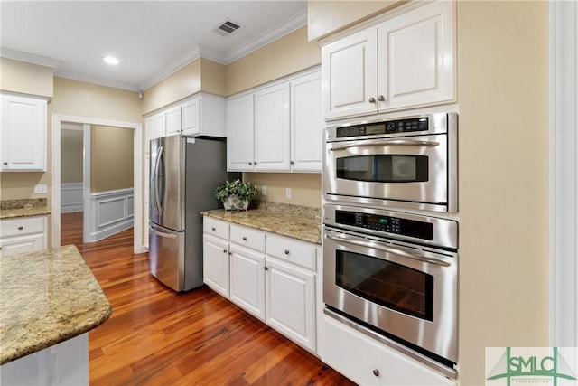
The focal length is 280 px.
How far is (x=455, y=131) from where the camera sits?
128 centimetres

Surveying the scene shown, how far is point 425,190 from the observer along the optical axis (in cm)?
137

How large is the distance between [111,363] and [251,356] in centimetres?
100

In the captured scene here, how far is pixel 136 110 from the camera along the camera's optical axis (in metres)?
4.47

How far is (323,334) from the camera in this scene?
1.89 meters

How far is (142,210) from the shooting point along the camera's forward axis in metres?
4.55

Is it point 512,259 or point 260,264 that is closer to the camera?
point 512,259

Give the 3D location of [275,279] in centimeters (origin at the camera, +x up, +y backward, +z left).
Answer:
(-70, -224, 11)

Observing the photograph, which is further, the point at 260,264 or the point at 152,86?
the point at 152,86

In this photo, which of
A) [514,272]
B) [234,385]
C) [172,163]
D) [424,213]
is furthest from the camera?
[172,163]

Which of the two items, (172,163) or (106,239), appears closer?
(172,163)

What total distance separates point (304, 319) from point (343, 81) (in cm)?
166

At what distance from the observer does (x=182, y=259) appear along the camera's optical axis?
10.1 feet

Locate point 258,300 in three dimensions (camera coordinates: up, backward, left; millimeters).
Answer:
(-937, -2418, 264)

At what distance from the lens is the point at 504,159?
115 cm

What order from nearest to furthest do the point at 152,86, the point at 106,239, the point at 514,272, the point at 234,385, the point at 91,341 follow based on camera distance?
1. the point at 514,272
2. the point at 234,385
3. the point at 91,341
4. the point at 152,86
5. the point at 106,239

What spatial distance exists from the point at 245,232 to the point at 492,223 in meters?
1.85

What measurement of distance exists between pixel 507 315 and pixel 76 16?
3.76 metres

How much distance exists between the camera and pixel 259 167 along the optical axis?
9.63ft

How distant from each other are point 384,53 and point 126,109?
166 inches

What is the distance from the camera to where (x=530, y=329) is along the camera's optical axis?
1.11 metres

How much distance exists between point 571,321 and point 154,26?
3.46m

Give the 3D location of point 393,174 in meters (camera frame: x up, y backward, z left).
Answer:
(0.10, -1.50, -0.56)
